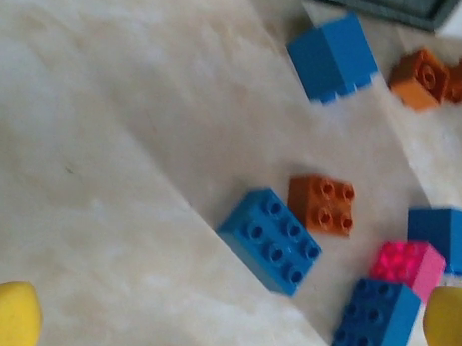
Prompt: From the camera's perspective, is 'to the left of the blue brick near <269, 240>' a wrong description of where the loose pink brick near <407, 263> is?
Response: yes

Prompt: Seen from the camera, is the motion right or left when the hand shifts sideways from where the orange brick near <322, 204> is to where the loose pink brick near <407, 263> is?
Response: right

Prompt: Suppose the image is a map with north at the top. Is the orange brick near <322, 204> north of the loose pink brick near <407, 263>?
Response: yes

